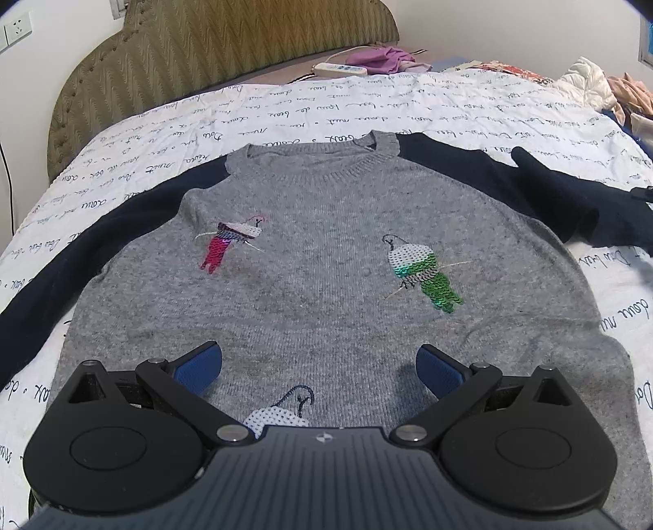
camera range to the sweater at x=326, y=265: 21.4cm
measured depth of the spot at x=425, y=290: 19.5cm
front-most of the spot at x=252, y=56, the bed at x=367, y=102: The bed at x=367, y=102
